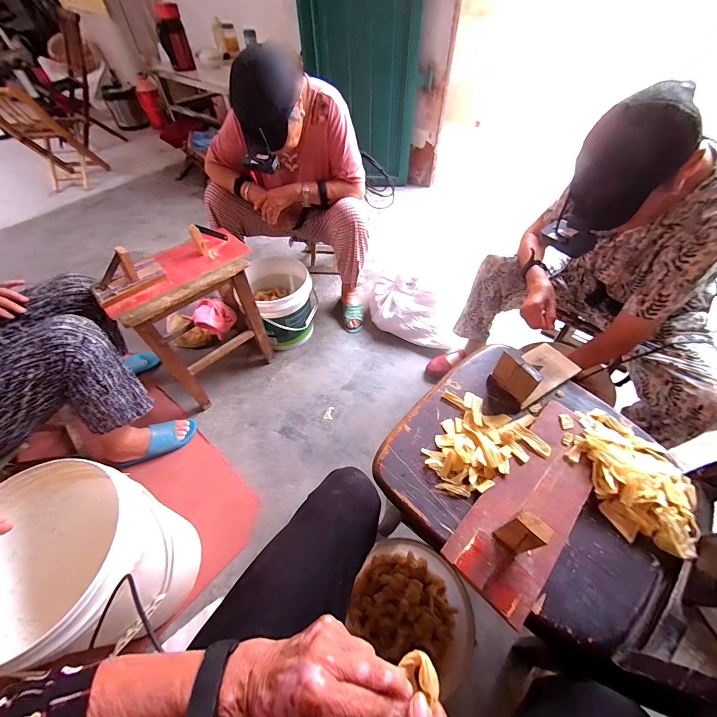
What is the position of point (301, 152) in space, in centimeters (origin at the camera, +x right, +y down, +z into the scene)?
(-18.2, -66.1, 102.8)

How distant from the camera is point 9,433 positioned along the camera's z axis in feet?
2.23

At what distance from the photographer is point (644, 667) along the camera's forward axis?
35.9 cm

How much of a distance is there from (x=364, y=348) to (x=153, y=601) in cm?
89.3

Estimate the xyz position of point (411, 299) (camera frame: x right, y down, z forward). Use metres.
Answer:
(0.196, -0.218, 1.190)

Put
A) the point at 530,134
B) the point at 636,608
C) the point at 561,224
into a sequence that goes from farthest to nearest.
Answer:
1. the point at 530,134
2. the point at 561,224
3. the point at 636,608

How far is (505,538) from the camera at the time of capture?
427mm

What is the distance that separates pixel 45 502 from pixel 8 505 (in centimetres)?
5.3

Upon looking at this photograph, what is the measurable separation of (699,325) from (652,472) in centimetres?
47.6

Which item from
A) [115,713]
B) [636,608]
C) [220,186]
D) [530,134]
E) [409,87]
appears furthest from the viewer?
[530,134]

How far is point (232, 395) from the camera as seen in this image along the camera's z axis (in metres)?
1.09

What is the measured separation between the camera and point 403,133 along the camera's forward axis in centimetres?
181.0

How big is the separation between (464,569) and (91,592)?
0.55 meters

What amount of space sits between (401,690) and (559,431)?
0.45 m

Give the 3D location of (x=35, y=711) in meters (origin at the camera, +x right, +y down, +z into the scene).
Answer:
(-0.252, 0.276, 0.250)

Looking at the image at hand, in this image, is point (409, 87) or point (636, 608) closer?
point (636, 608)

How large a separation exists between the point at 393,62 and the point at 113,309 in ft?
5.75

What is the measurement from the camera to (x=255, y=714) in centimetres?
25.5

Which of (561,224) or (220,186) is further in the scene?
(220,186)

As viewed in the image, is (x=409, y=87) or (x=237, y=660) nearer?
(x=237, y=660)

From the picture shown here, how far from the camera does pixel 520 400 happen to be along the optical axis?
588 mm

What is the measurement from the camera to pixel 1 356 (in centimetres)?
64.1

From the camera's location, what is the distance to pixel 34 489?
1.989 ft
